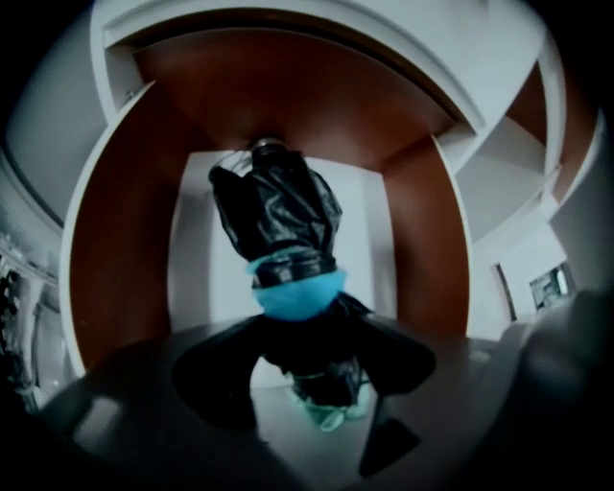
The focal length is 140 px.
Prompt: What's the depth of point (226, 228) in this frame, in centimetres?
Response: 8.2

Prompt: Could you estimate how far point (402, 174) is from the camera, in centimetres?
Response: 16.7

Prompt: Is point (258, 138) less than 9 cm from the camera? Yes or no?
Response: no

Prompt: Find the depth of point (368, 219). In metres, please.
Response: 0.180

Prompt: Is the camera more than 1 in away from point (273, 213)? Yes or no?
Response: yes

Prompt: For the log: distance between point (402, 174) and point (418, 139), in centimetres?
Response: 5.2

